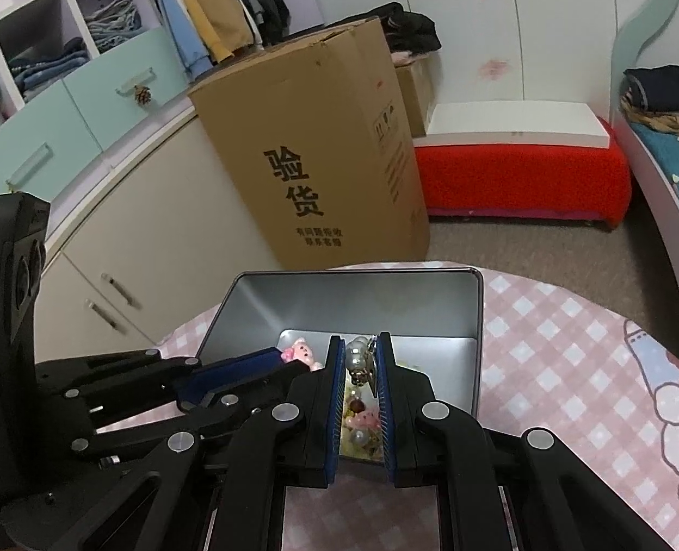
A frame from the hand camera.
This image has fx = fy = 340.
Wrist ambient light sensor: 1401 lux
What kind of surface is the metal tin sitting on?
It is on a table with a pink and white checked covering.
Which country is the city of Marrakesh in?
Morocco
Distance of the spot at pixel (333, 476) from the lens?
7.0 cm.
depth check: the spot at pixel (74, 248) vs the tall cardboard box @ (320, 145), which is farther
The tall cardboard box @ (320, 145).
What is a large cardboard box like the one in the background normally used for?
It is normally used for packing, shipping or storing goods.
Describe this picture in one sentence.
A black gripper holds a small shiny trinket over a metal tin containing little pink figures and other small items, with a big cardboard box and furniture behind it.
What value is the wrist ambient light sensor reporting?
1401 lux
